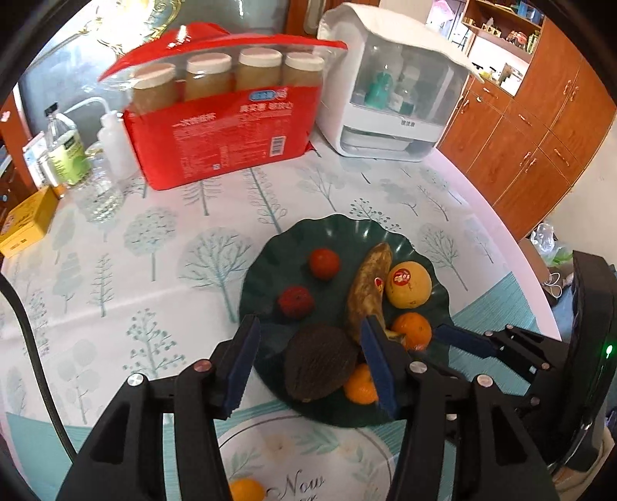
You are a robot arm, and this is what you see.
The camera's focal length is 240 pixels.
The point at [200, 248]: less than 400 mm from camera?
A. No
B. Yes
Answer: B
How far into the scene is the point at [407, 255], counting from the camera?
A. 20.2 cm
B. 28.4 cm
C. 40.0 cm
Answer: B
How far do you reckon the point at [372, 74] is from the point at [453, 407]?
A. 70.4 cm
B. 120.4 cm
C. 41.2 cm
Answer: C
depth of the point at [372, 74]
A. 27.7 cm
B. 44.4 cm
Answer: A
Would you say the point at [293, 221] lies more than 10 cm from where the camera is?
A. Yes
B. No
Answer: A
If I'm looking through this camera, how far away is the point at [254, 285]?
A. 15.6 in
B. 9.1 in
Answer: B
